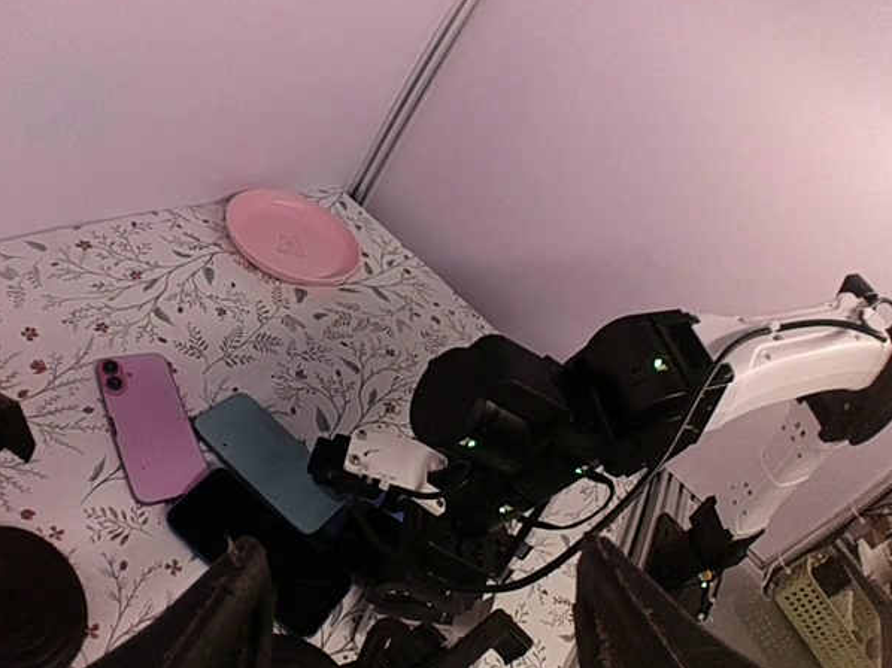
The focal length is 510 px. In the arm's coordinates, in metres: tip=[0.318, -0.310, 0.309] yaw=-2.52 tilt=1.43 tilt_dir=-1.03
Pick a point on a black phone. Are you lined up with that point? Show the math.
Black phone: at (220, 509)
Where the gripper would land if lowered vertically: below the picture
Gap right in the picture ≈ -0.021 m
Gap up in the picture ≈ 0.156 m
Picture right, in the arm's axes = (cos(yaw), sin(yaw)) = (cos(-2.52), sin(-2.52)) = (-0.813, -0.582)
Picture up, in the arm's axes = (-sin(yaw), cos(yaw)) = (0.582, -0.813)
Move = gap right × picture right + gap up × picture up = -0.021 × (-0.813, -0.582) + 0.156 × (0.582, -0.813) = (0.108, -0.115) m
New position = tip + move = (0.318, -0.310) + (0.108, -0.115) = (0.426, -0.425) m
Distance to move = √(0.108² + (-0.115)²) = 0.158 m
Lined up (within 0.02 m)? 0.158 ≥ 0.02, so no
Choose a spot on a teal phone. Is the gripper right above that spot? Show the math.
Teal phone: at (245, 437)
Where the gripper would land if lowered vertically: below the picture
Gap right in the picture ≈ -0.018 m
Gap up in the picture ≈ 0.234 m
Picture right, in the arm's axes = (cos(yaw), sin(yaw)) = (cos(-2.52), sin(-2.52)) = (-0.813, -0.582)
Picture up, in the arm's axes = (-sin(yaw), cos(yaw)) = (0.582, -0.813)
Move = gap right × picture right + gap up × picture up = -0.018 × (-0.813, -0.582) + 0.234 × (0.582, -0.813) = (0.151, -0.180) m
New position = tip + move = (0.318, -0.310) + (0.151, -0.180) = (0.469, -0.490) m
Distance to move = √(0.151² + (-0.180)²) = 0.235 m
Lined up (within 0.02 m)? 0.235 ≥ 0.02, so no
